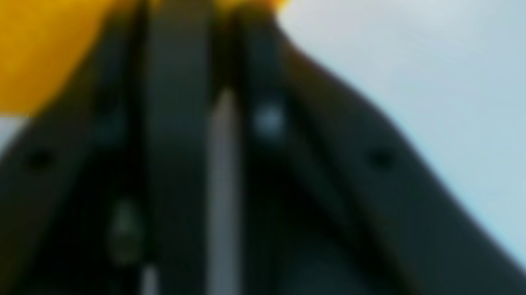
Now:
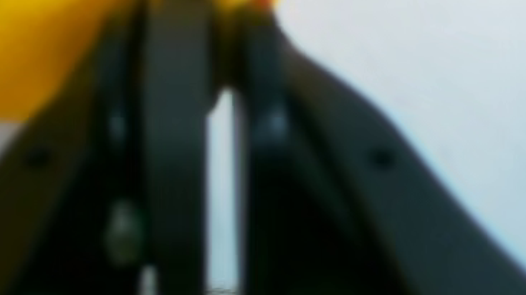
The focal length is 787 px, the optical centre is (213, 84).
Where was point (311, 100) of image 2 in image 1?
on the gripper
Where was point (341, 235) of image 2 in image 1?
on the gripper
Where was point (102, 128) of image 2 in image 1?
on the gripper
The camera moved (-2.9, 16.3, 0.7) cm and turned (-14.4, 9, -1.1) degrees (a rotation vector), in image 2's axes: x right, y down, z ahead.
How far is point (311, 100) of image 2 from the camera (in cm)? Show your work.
Match in image 1: it moves with the camera, so can't triangulate
Estimated depth ≈ 9.3 cm
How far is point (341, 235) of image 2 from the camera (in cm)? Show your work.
Match in image 1: it moves with the camera, so can't triangulate
Estimated depth ≈ 7.9 cm
